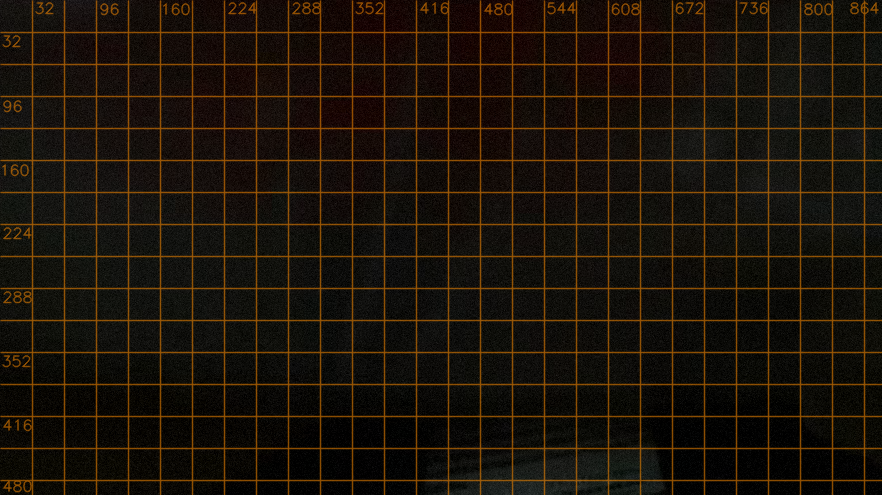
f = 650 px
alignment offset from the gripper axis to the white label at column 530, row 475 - 0.003 meters to the left / 0.010 meters down.
